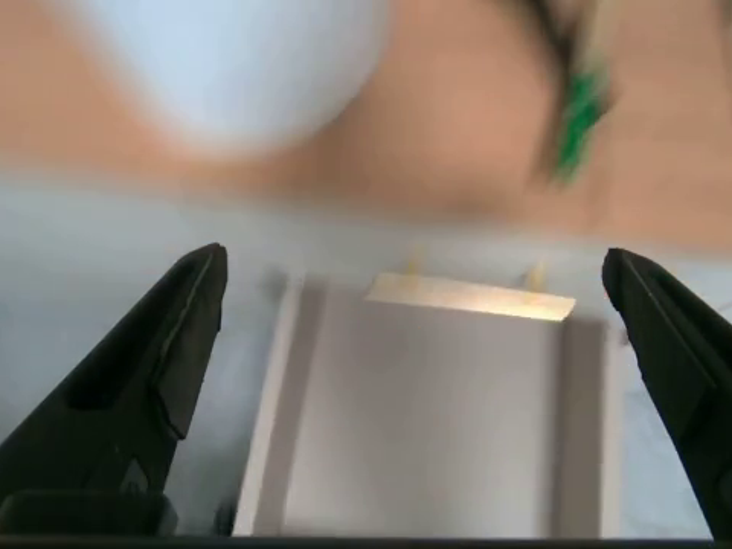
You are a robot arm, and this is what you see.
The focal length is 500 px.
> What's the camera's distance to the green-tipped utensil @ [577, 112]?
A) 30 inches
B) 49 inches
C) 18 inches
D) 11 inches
D
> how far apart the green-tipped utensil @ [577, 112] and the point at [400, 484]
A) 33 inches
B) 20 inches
B
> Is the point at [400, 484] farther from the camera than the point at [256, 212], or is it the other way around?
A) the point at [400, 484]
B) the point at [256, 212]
A
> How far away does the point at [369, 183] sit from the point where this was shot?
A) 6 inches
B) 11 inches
B
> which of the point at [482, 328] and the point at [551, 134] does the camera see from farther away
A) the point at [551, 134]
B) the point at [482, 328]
B
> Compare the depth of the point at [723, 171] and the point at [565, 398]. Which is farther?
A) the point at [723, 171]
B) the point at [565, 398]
B
